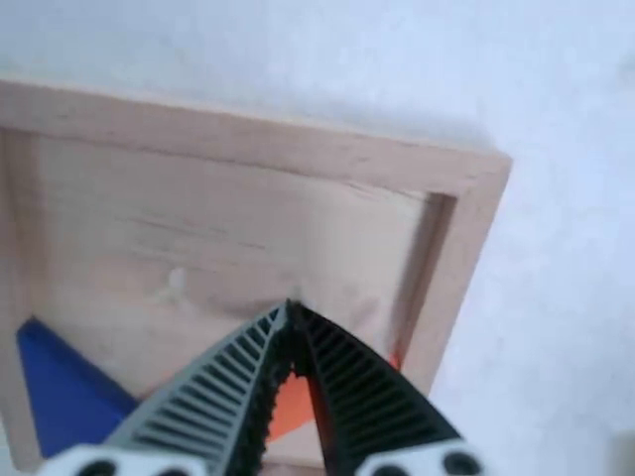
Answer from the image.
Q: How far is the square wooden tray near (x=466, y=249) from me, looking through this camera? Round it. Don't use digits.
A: Ten centimetres.
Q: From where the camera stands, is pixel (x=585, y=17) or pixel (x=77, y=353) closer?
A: Pixel (x=585, y=17).
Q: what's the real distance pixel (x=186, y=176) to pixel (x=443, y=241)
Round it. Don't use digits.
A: Six centimetres.
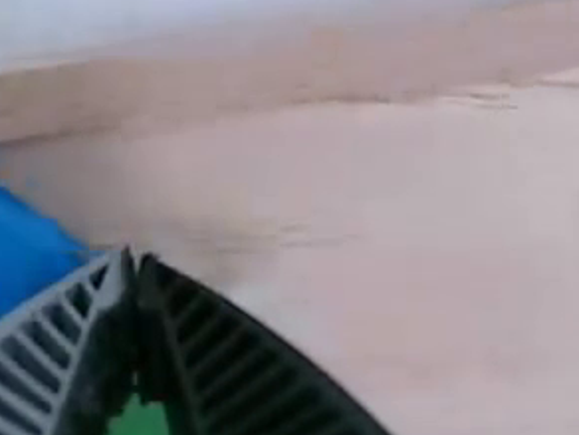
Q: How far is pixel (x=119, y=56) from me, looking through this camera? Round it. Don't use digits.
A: Twelve centimetres.
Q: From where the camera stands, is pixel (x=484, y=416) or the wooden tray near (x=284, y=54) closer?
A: The wooden tray near (x=284, y=54).
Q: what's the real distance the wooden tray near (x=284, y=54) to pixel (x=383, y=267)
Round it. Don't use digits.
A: Four centimetres.
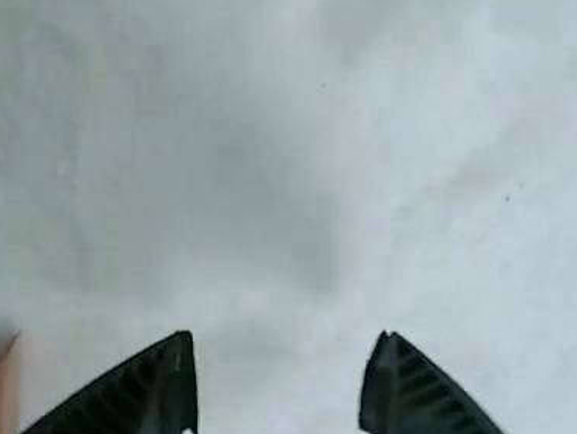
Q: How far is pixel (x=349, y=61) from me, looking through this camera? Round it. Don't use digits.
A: Thirteen centimetres.
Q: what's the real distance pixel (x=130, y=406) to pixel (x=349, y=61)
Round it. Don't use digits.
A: Seven centimetres.
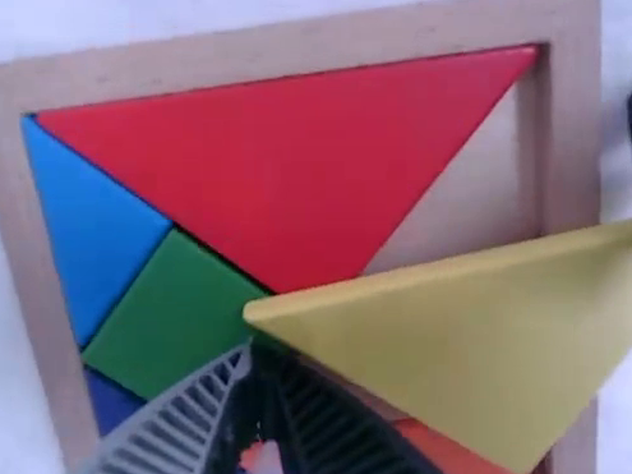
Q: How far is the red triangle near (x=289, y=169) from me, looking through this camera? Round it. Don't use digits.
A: Twelve centimetres.
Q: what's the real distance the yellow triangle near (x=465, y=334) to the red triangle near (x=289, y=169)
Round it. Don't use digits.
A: Five centimetres.
